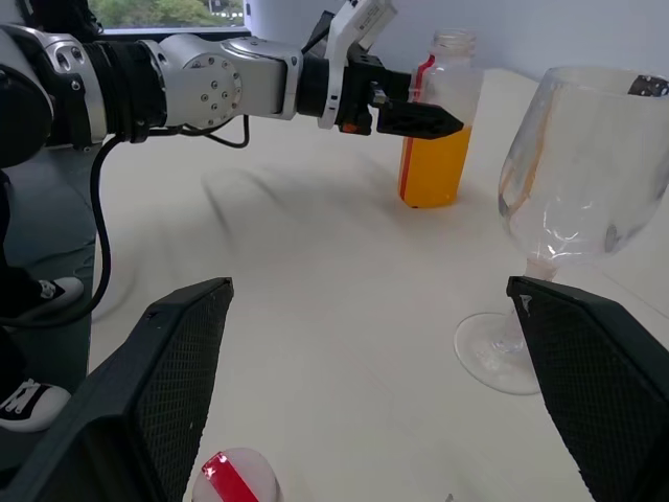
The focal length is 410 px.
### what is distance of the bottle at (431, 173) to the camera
Close to 384 millimeters.

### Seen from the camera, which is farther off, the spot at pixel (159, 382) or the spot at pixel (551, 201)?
The spot at pixel (551, 201) is more distant.

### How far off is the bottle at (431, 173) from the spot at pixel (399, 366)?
It comes to 198 millimeters.

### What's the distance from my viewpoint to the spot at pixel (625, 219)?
It's 178 millimeters away.

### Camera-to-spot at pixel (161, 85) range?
I'd say 286 millimeters.

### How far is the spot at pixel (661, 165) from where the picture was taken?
About 164 millimeters from the camera.

